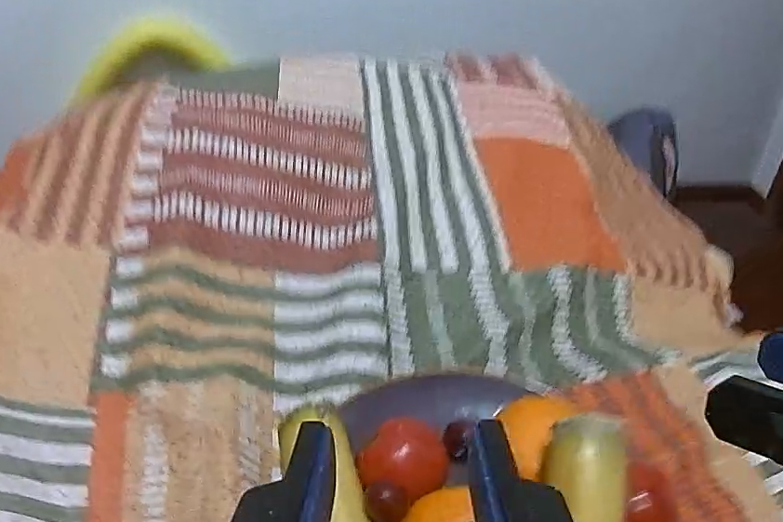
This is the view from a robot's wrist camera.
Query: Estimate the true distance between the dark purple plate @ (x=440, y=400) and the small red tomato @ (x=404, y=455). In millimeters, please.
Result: Just about 62 millimeters.
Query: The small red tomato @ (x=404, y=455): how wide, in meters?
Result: Close to 0.04 meters.
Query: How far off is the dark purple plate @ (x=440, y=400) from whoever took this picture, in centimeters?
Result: Close to 32 centimeters.
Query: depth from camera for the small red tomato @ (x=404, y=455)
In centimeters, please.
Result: It's 26 centimeters away.
